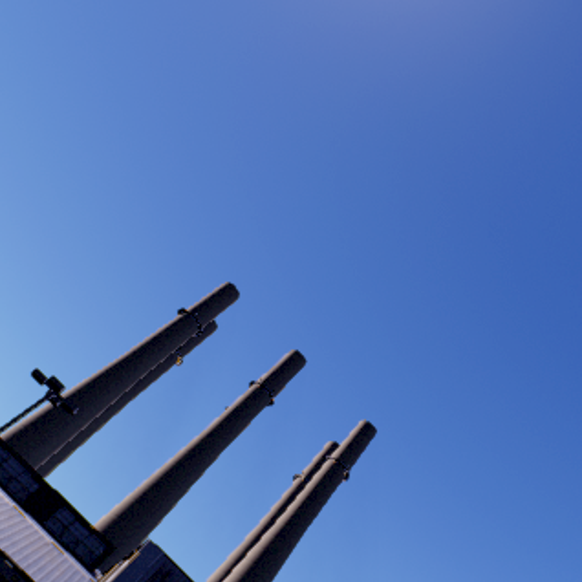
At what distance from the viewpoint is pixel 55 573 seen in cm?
3480

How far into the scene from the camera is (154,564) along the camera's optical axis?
3293cm

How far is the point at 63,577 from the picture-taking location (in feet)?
115

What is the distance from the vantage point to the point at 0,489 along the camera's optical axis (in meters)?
40.7

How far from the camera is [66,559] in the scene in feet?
124

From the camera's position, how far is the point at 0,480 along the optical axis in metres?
42.1

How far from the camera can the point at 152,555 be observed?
3293cm

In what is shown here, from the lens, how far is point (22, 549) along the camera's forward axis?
34.2 meters

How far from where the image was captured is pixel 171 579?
3285cm

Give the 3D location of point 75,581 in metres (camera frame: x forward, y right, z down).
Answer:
(36.06, -11.64, 16.70)
